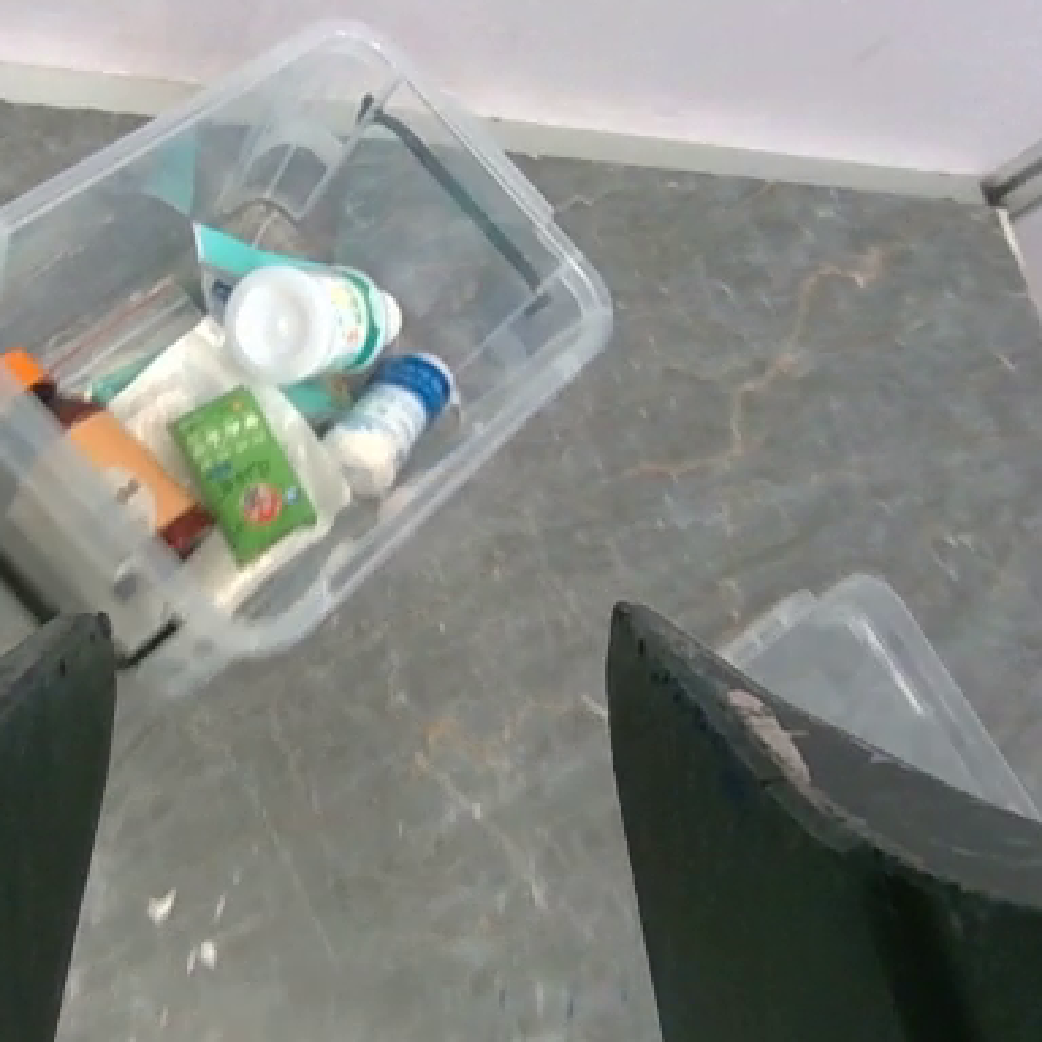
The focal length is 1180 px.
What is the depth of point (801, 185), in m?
0.704
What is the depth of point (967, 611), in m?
0.645
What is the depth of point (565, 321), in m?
0.465
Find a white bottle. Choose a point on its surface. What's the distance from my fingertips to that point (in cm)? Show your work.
Where the fingertips would meet: pixel (355, 634), depth ≈ 14.9 cm
White bottle: pixel (307, 318), depth ≈ 45.4 cm
Ahead = object depth - fingertip depth = 45.4 - 14.9 = 30.5 cm
Right of the fingertips ≈ -2.2 cm
Down from the fingertips ≈ -8.3 cm
Total distance = √(ahead² + right² + down²) = √(30.5² + (-2.2)² + (-8.3)²) = 31.7 cm
